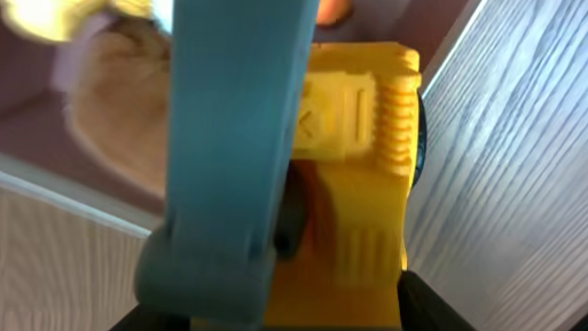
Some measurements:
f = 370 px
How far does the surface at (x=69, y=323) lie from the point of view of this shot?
About 39.7 centimetres.
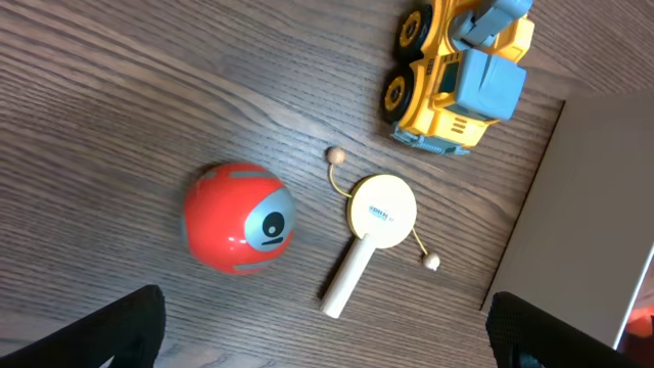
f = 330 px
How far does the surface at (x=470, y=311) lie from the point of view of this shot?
About 27.1 centimetres.
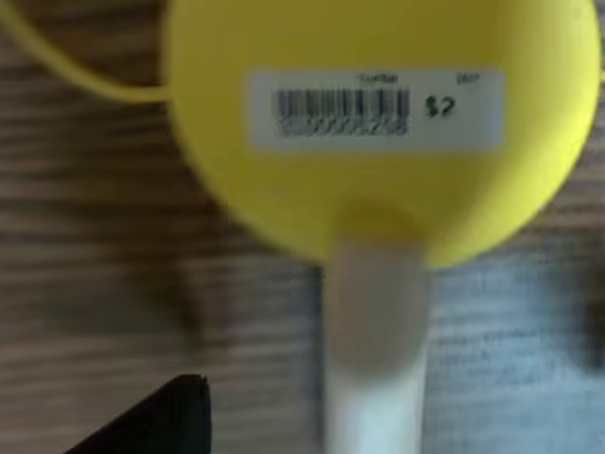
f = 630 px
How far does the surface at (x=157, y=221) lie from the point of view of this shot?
About 9.8 centimetres.
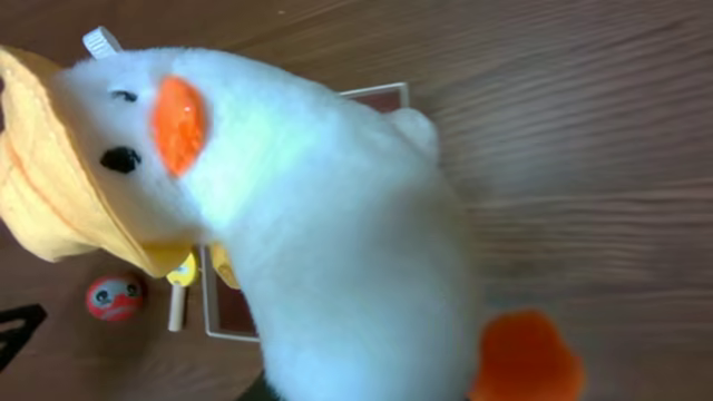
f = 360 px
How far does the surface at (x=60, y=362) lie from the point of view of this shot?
About 53.9 centimetres.
